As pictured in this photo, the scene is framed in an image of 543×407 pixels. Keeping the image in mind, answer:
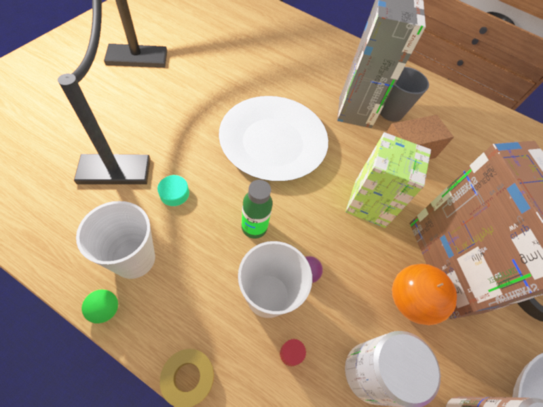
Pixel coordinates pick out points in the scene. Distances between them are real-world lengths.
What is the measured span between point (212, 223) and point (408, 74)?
0.483 metres

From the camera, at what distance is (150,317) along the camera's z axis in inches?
17.78

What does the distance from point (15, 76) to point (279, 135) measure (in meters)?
0.524

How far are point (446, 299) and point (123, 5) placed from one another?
711 mm

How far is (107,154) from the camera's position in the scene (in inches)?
19.96

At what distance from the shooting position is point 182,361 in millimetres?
412

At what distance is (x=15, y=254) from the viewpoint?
47.4 cm

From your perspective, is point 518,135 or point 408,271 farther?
point 518,135

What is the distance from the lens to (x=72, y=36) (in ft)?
2.347

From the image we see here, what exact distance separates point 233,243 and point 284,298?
0.379 ft

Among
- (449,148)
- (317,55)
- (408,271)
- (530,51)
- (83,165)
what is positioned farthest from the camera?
(530,51)

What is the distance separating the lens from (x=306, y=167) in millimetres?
584

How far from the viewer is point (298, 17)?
0.840 metres

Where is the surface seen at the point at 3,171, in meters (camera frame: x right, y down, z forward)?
(-0.436, -0.052, 0.537)

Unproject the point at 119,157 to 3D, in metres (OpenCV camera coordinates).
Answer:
(-0.257, -0.077, 0.556)

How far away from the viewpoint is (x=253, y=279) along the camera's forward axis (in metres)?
0.481

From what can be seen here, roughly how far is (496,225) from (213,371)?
1.280ft

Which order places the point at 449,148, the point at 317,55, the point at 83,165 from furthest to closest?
1. the point at 317,55
2. the point at 449,148
3. the point at 83,165

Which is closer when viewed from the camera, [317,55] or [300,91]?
[300,91]

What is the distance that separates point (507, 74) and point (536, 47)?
0.239 meters

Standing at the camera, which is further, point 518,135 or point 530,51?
point 530,51

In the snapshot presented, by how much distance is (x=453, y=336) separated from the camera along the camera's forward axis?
482 mm

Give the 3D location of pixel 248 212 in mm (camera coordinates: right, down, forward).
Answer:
(-32, 13, 457)
